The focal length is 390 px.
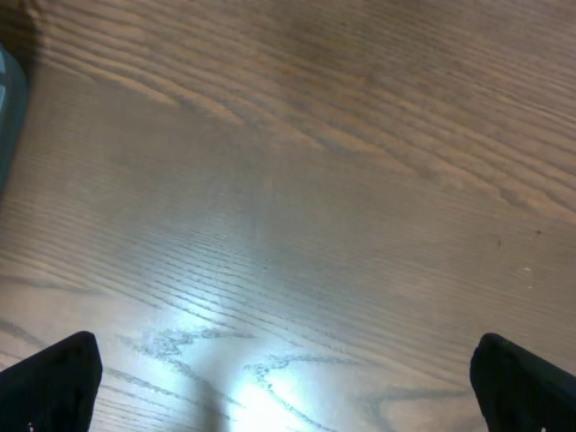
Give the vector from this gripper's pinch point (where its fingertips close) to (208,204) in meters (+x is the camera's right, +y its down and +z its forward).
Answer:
(-0.070, -0.044, 0.257)

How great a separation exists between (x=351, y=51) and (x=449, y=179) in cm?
14.6

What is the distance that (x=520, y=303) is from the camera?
1.213 feet

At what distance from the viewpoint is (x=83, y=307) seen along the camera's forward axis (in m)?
0.357

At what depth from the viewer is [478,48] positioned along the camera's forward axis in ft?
1.143

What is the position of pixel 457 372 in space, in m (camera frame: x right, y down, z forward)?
(0.163, 0.151, 0.373)

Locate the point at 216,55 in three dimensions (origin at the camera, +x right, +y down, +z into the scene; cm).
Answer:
(-6.3, -14.1, 34.2)

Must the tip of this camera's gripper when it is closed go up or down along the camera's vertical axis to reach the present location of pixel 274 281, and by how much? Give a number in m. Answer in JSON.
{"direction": "down", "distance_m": 0.026}

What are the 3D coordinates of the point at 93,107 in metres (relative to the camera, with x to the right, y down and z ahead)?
(-0.173, -0.096, 0.342)

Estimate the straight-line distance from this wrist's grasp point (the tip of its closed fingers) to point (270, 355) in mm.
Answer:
288

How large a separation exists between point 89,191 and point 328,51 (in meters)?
0.248

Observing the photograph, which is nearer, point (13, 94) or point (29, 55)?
point (13, 94)

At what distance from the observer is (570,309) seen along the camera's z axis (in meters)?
0.372

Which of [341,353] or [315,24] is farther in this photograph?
[341,353]

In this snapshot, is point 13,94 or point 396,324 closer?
point 13,94

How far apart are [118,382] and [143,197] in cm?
17.7

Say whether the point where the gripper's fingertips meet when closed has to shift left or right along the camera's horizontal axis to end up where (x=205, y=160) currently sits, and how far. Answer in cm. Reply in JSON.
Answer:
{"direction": "left", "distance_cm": 7.2}

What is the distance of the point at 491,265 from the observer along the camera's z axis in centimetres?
36.6

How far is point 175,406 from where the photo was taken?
367 mm

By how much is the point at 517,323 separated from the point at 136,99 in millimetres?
411

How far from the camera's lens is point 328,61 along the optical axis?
1.133ft

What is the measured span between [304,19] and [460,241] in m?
0.246

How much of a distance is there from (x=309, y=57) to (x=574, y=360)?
0.384 m

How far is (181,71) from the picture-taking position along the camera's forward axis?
1.122ft

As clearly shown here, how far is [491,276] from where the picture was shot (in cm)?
36.7
